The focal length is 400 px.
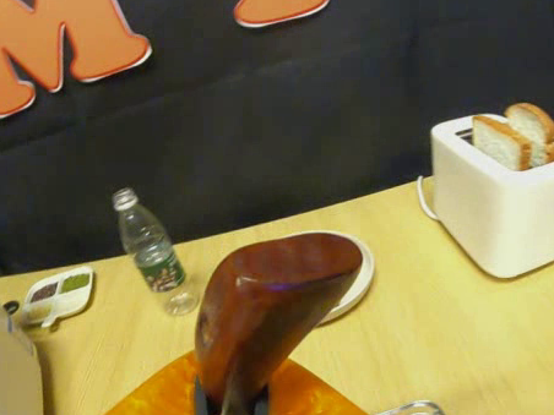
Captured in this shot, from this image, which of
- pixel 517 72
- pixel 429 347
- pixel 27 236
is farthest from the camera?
pixel 27 236

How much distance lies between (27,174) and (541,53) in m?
1.111

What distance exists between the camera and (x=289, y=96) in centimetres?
65.6

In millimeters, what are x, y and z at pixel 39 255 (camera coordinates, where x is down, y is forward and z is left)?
(139, 786, 540)

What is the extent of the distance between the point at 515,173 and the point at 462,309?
0.191 m

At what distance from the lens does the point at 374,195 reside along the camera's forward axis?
29.31 inches

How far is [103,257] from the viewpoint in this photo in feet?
2.617

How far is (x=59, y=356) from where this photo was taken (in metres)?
0.516

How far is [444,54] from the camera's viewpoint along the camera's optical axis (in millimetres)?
635

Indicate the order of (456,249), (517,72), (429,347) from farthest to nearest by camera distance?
1. (517,72)
2. (456,249)
3. (429,347)

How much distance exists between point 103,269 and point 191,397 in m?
0.729

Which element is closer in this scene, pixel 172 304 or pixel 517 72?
pixel 172 304

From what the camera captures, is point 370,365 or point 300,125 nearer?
point 370,365

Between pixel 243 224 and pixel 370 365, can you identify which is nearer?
pixel 370 365

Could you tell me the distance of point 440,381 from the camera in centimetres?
35.2

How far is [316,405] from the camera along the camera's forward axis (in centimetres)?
10.2

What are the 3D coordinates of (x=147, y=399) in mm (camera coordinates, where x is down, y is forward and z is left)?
(65, 98, 35)

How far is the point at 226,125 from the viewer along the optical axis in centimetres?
67.3

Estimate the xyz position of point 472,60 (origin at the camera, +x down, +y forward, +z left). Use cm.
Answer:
(-30.5, 64.3, -38.8)

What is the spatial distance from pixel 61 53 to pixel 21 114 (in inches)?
6.48

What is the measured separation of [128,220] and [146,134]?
24.7 cm

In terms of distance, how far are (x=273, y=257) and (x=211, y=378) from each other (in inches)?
1.89

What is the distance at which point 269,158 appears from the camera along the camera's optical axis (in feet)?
2.341
